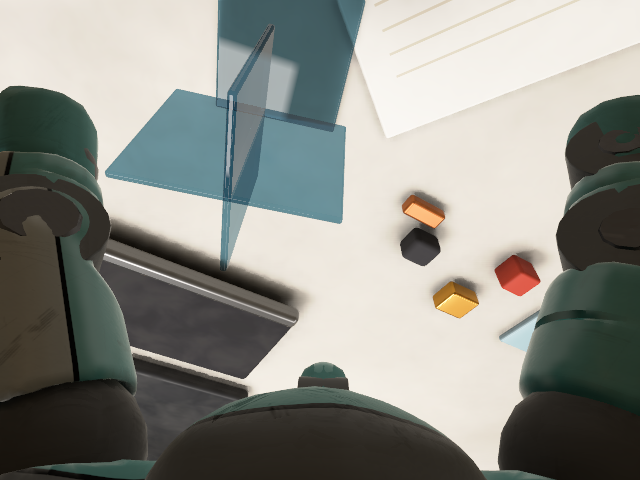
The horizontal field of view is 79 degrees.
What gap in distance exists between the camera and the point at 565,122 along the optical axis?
28.2 cm

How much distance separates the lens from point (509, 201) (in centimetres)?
32.9

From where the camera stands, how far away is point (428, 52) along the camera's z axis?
24.8 centimetres

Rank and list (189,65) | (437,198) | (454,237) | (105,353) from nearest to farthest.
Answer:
(105,353) → (189,65) → (437,198) → (454,237)

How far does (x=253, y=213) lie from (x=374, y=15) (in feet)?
0.59

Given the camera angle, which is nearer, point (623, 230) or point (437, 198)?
point (623, 230)

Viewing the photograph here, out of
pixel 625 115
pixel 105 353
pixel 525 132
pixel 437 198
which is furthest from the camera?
pixel 437 198

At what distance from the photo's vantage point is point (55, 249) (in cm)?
6.6

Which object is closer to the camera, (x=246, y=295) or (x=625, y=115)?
(x=625, y=115)

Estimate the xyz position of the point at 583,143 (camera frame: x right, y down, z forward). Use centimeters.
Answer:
(5.8, -2.1, 8.6)

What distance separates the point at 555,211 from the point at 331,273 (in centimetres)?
20.7

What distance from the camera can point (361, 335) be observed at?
1.511 feet

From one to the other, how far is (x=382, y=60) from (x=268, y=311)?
25.0 cm

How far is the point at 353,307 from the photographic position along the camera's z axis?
427mm

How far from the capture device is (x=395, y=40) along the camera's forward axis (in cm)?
24.4

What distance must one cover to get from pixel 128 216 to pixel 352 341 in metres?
0.28

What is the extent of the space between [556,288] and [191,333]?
40.5cm

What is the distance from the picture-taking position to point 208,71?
26.4cm

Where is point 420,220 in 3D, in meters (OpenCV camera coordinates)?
(0.085, -0.016, 0.330)

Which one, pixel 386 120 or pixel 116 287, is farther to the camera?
pixel 116 287

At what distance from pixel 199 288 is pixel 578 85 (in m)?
0.34

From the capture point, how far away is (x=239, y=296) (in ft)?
1.25

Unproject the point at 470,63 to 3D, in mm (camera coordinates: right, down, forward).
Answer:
(97, -114, 252)
